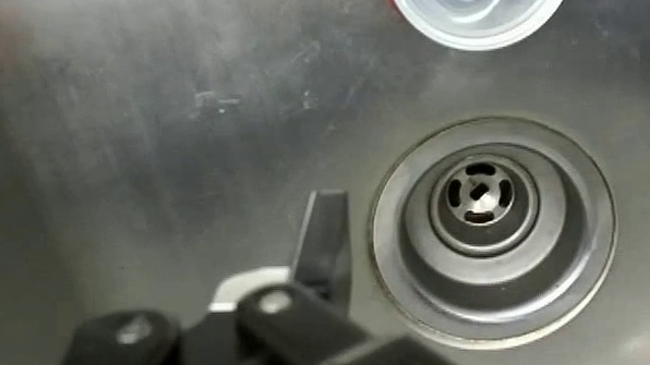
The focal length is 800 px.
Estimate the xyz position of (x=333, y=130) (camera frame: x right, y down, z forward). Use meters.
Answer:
(0.004, -0.023, 0.350)

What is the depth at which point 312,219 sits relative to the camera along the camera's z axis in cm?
14.6

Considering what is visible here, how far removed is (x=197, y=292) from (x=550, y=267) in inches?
6.70

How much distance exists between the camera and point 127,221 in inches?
14.26

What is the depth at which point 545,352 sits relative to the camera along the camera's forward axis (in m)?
0.392

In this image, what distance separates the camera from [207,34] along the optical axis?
33.3cm

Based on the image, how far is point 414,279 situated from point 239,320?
28.2 centimetres

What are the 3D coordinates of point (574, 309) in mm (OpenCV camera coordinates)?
(122, 63, 385)

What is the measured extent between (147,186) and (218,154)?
3.4cm

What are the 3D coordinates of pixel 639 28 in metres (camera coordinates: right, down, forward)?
(0.134, -0.066, 0.325)

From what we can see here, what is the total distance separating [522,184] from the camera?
385mm

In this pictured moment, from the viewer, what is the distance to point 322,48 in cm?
33.5

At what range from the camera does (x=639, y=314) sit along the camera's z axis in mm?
379

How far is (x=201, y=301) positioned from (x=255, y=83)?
0.352 ft

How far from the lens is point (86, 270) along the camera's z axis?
1.190 ft

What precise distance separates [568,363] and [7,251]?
0.850ft

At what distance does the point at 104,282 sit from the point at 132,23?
0.381 ft

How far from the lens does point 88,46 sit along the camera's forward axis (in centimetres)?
33.5
